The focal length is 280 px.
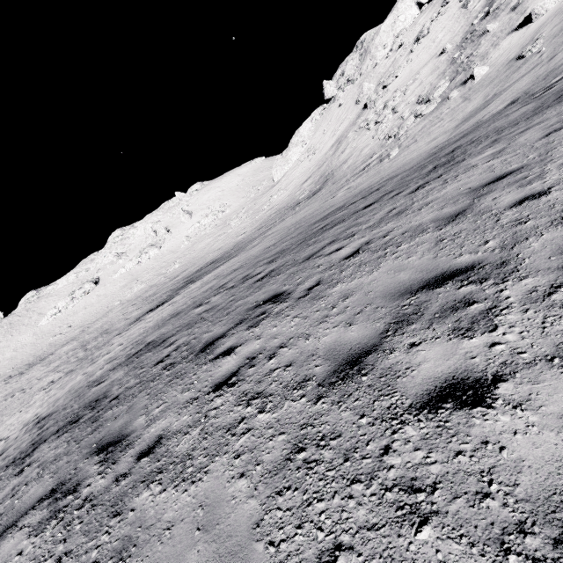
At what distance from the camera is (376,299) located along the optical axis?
4230 millimetres

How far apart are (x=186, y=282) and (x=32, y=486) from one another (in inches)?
1015

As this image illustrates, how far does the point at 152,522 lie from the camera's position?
8.94ft

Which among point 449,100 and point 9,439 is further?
point 449,100

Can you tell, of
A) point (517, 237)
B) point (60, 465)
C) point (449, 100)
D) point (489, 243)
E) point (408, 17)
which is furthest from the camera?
point (408, 17)

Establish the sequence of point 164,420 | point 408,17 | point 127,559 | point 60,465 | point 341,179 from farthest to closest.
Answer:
point 408,17 > point 341,179 > point 60,465 > point 164,420 > point 127,559

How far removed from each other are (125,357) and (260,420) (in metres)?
10.8

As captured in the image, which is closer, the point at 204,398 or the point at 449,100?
the point at 204,398

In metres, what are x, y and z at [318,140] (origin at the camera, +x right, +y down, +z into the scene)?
(6.20, -24.00, 47.84)

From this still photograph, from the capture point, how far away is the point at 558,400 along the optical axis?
6.02 ft

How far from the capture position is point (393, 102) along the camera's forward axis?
95.1ft

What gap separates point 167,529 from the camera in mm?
2553

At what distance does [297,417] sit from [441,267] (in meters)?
2.90

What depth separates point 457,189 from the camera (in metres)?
6.93

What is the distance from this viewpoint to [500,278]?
3.17 meters

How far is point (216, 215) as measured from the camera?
5750 centimetres

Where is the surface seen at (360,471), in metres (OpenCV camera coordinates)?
(0.58, 1.41, 2.09)

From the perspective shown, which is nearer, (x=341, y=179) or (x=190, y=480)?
(x=190, y=480)

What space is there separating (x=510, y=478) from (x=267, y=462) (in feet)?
6.02

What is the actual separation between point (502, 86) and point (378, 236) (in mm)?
16308

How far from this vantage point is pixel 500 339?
97.2 inches

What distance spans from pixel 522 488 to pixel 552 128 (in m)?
9.25

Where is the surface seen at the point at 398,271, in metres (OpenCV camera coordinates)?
(1.95, -0.17, 4.66)
